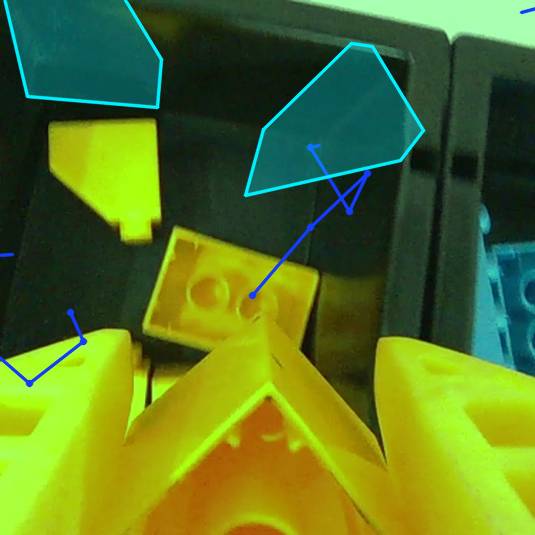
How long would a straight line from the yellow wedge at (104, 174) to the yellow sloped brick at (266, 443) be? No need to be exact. 11 cm.
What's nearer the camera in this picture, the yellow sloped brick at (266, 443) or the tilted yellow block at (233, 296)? The yellow sloped brick.
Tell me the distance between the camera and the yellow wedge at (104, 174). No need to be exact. 17 cm.
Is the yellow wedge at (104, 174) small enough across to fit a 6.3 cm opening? Yes.
